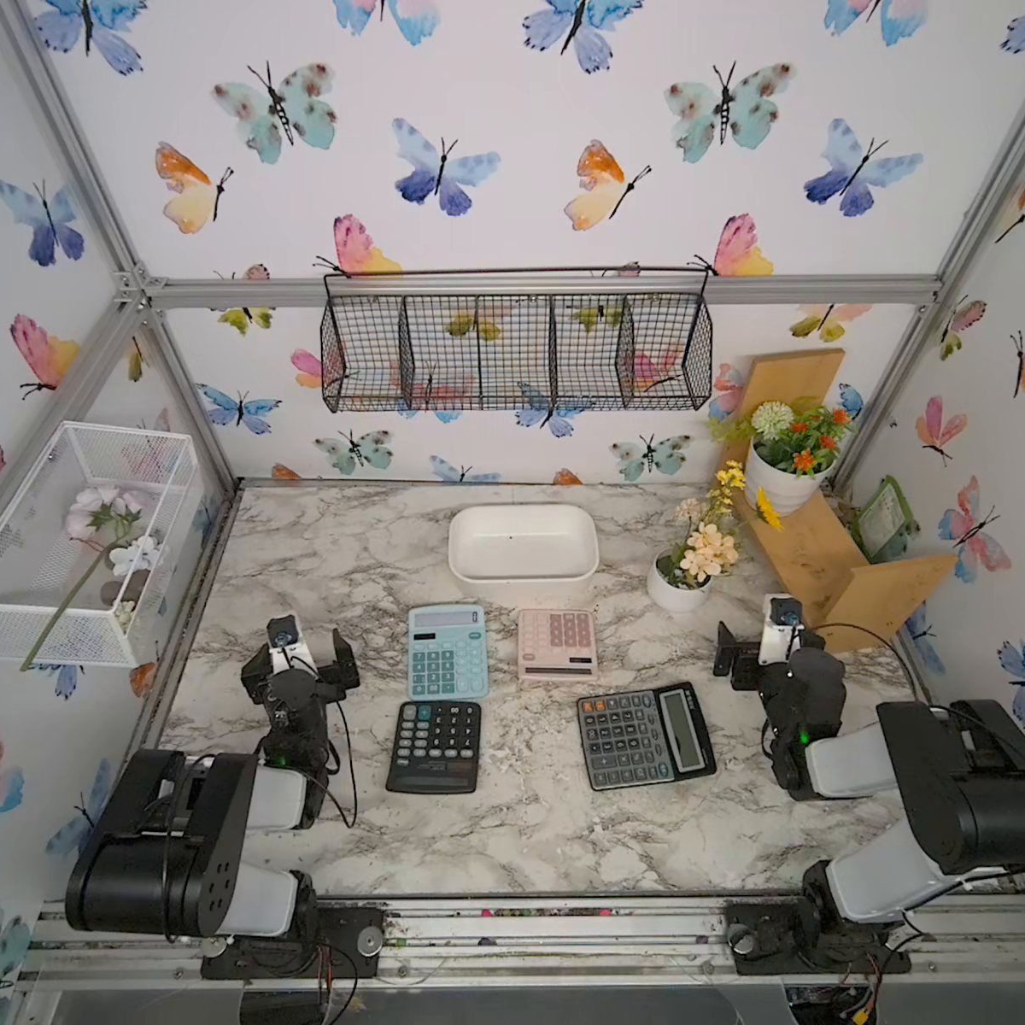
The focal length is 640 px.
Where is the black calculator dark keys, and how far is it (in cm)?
(433, 746), 88.1 cm
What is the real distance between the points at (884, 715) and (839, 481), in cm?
83.0
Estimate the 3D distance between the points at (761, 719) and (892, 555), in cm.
43.1
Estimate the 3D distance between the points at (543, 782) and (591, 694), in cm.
15.3
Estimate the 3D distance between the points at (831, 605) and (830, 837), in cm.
30.1
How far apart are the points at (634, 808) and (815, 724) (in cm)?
26.5
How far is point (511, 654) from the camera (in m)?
1.000
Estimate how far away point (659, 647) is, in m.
1.014
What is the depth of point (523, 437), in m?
1.185
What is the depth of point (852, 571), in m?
0.831
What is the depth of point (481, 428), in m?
1.182
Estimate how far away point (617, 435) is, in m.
1.177
